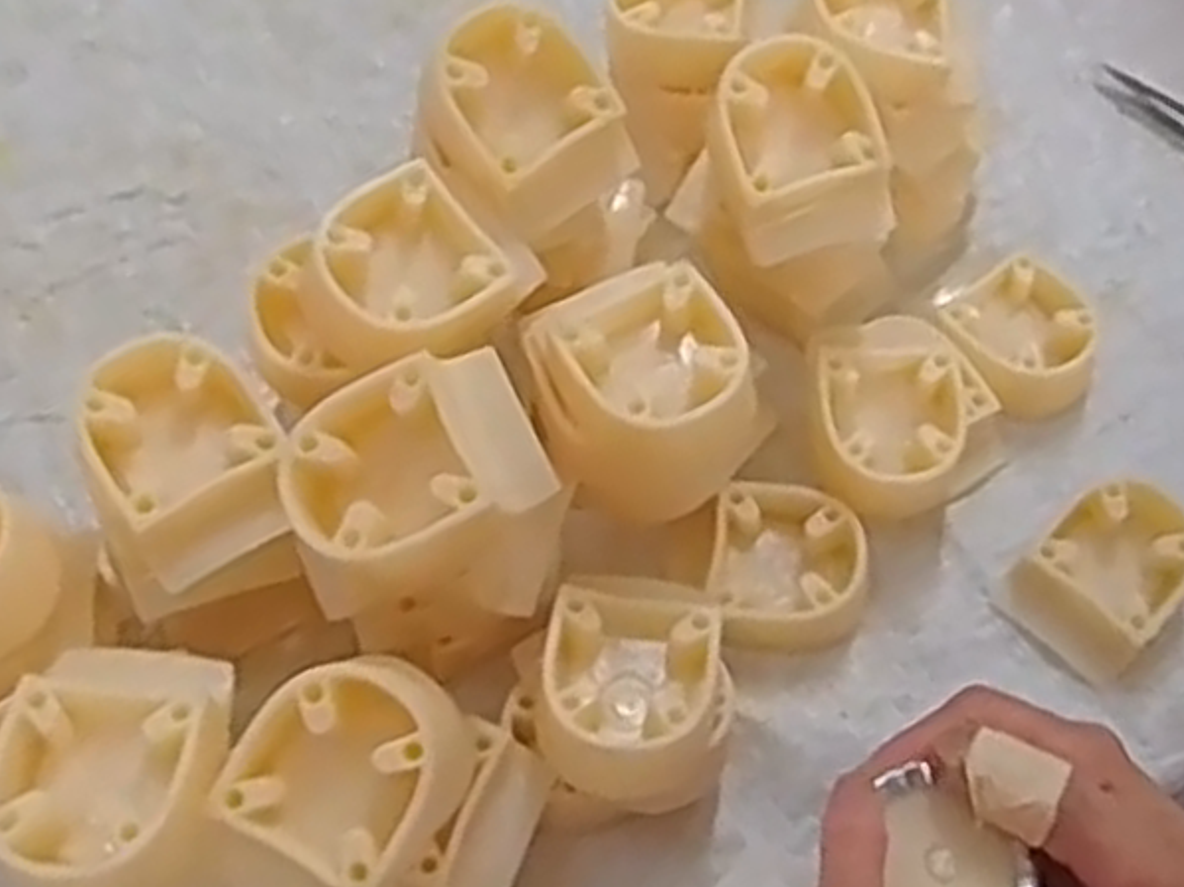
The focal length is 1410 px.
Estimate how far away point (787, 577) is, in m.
0.422
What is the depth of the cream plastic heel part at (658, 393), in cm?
38.8
